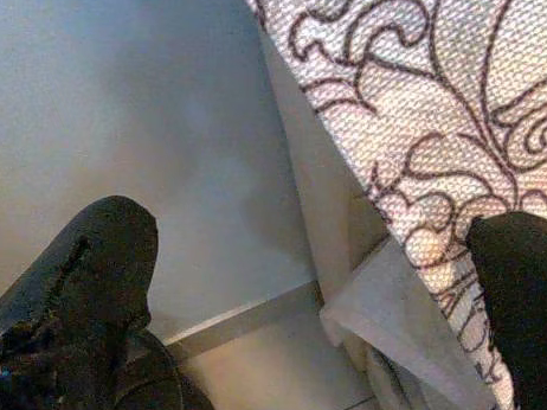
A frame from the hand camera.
The spot at 296,408 has a depth from the camera of 82.2 cm.
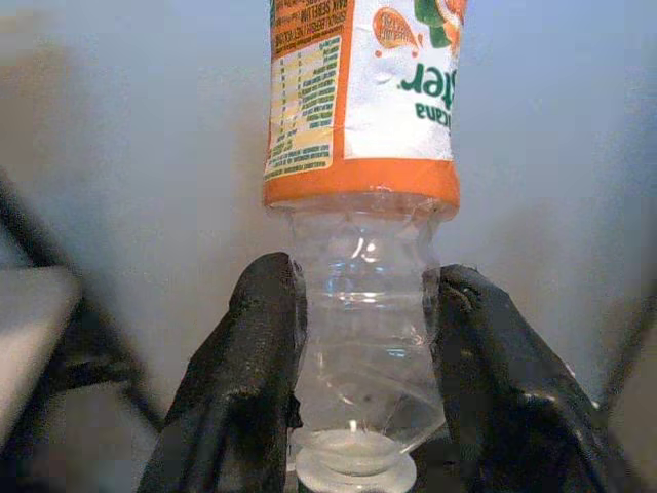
The spot at 26,332 has a depth from the camera of 33.8 cm.
